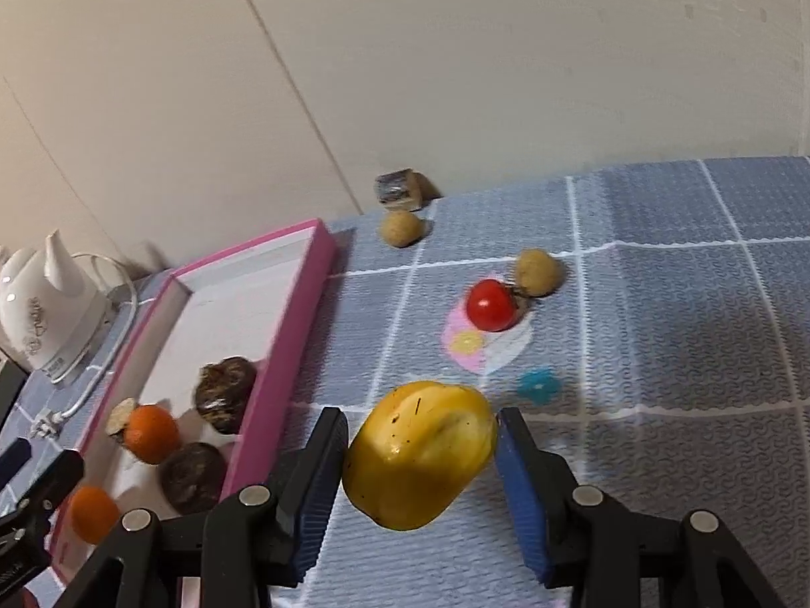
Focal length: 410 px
If an ultrasonic sensor beside the lens pinged both, which echo would return first: the tan ball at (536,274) or the white teapot?
Answer:
the tan ball
If the camera moved only as far as the white teapot is away, would it still fall short of the tan ball?
Answer:
no
Measuring in pixels up from the bottom edge of the photo, is the yellow fruit at (429,436) at a lesser height than the tan ball?
Answer:
yes
Passing an item from the spot of the white teapot to the spot of the yellow fruit at (429,436), which image direction does it move: right or left?
Answer:
right
Is the yellow fruit at (429,436)'s pixel column index in the image higher than the white teapot's?
Answer:
yes
Pulled directly away from the camera, would the small red fruit at (492,309) lead the way ahead of the yellow fruit at (429,436)?
Answer:
yes
